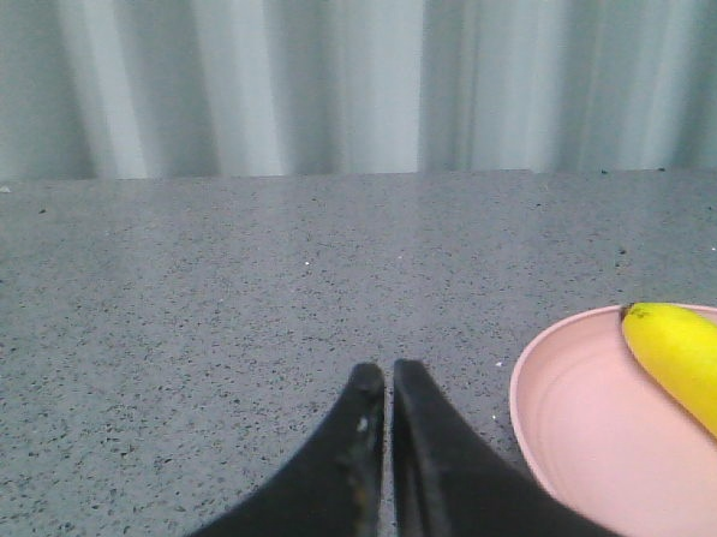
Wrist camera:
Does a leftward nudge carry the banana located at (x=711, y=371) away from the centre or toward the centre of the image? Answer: toward the centre
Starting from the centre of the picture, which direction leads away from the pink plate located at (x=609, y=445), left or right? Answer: left
